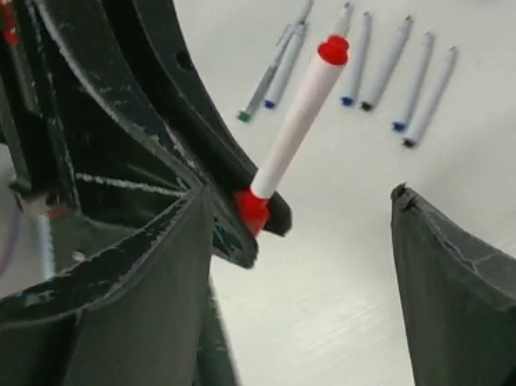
<question>the depth at the red cap located at (334,48)?
A. 1.7 centimetres
B. 7.3 centimetres
C. 3.5 centimetres
D. 15.3 centimetres</question>
<answer>D</answer>
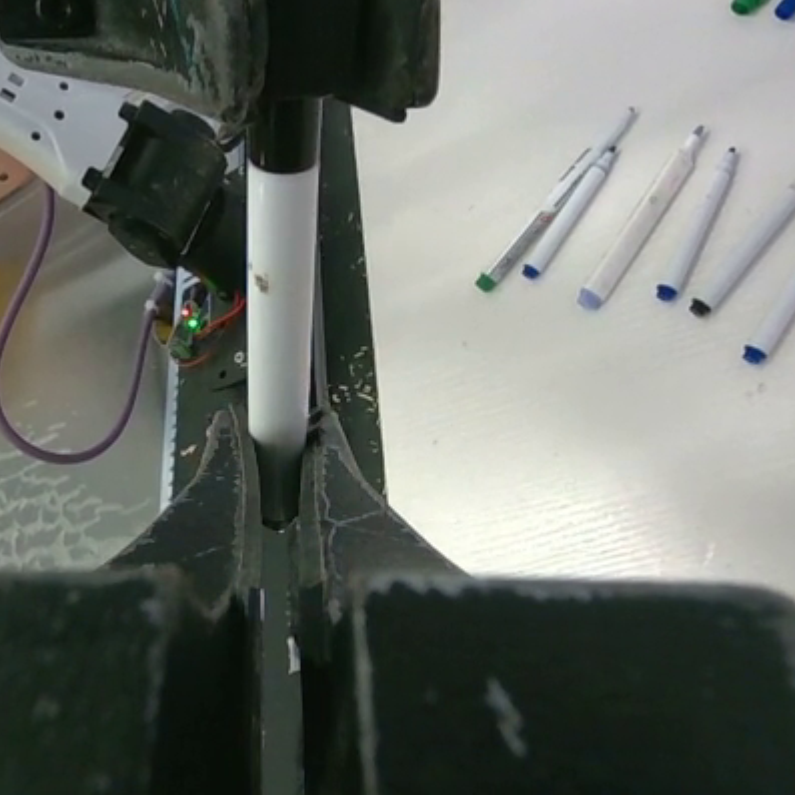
<question>the depth at the smooth white pen barrel located at (765,341)?
A. 33.8 centimetres
B. 18.0 centimetres</question>
<answer>A</answer>
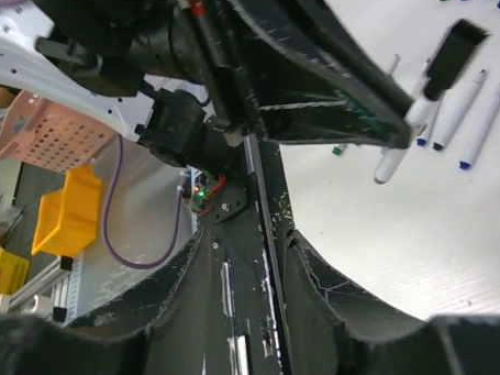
<question>the depth at the smooth white pen barrel located at (484,128)?
A. 19.5 centimetres
B. 37.7 centimetres</question>
<answer>B</answer>
